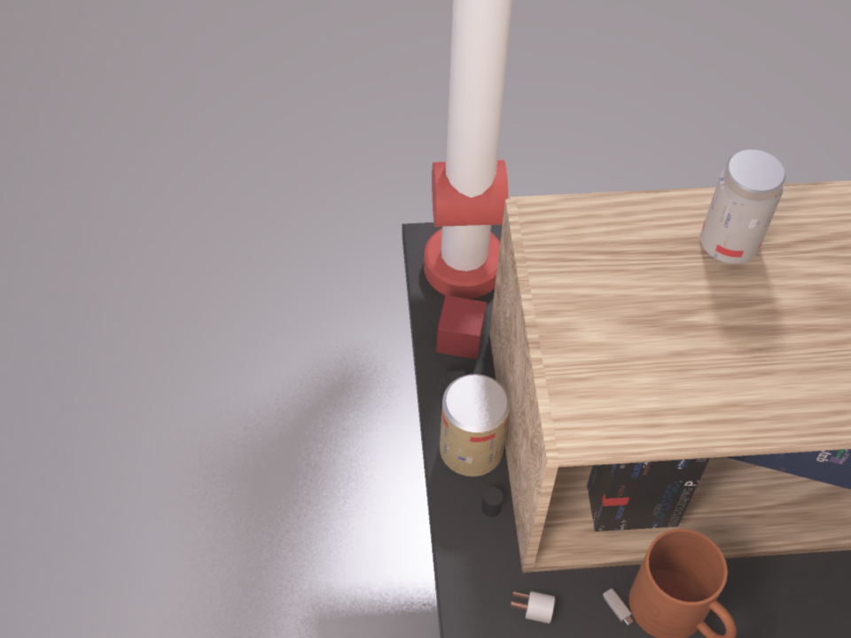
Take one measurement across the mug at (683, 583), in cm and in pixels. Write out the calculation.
Actual span: about 9.2 cm
Edges: (633, 583), (724, 583)
Span in pixels = 724 - 633 = 91 px
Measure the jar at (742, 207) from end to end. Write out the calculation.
Actual span: about 12.0 cm
Edges: (724, 262), (762, 152)
Span in pixels = sqrt((762 - 724)^2 + (262 - 152)^2) = 116 px
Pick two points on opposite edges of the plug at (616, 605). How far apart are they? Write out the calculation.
Actual span: about 4.1 cm
Edges: (606, 591), (630, 623)
Span in pixels = sqrt((630 - 606)^2 + (623 - 591)^2) = 40 px
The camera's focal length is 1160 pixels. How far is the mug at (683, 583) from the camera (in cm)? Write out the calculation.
Distance = focal length * actual span / span in pixels = 1160 * 9.2 / 91 = 117.3 cm
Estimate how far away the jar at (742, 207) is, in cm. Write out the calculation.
Distance = focal length * actual span / span in pixels = 1160 * 12.0 / 116 = 120.0 cm
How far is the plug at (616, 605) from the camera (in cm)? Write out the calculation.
Distance = focal length * actual span / span in pixels = 1160 * 4.1 / 40 = 118.9 cm
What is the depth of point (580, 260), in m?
1.20
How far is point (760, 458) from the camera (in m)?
1.32
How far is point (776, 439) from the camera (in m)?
1.08
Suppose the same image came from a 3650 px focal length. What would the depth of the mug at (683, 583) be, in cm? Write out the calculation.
Distance = focal length * actual span / span in pixels = 3650 * 9.2 / 91 = 369.0 cm
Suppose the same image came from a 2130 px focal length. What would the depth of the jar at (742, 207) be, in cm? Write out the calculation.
Distance = focal length * actual span / span in pixels = 2130 * 12.0 / 116 = 220.3 cm
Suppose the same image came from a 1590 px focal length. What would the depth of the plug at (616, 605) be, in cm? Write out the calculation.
Distance = focal length * actual span / span in pixels = 1590 * 4.1 / 40 = 163.0 cm
